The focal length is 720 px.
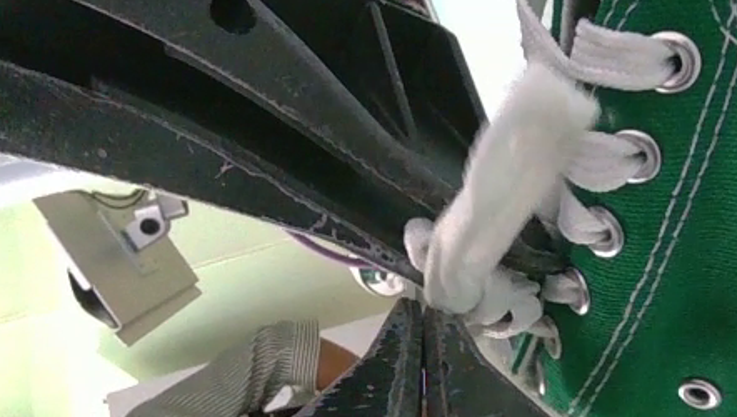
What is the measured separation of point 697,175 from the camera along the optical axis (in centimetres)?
11.7

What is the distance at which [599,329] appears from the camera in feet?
0.47

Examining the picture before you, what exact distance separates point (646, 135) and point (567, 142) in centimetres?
1.3

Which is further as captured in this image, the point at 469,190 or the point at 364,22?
the point at 364,22

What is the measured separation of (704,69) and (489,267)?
0.05 m

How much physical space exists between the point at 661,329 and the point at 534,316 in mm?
26

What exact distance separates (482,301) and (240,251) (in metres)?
1.80

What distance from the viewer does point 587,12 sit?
12.5cm

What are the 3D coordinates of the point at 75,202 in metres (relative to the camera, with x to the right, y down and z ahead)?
(-0.345, -0.007, 0.882)

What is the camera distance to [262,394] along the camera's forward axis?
46.05 inches

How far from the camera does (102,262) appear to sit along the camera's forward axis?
0.84 meters

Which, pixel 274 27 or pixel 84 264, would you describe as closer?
pixel 274 27

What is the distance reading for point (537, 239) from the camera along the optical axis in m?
0.14

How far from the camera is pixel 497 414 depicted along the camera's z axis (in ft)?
0.27

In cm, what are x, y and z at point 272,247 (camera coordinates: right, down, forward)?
(-24.8, 10.4, 192.7)

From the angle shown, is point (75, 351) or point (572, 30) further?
point (75, 351)

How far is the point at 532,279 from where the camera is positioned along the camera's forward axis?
14.6 centimetres
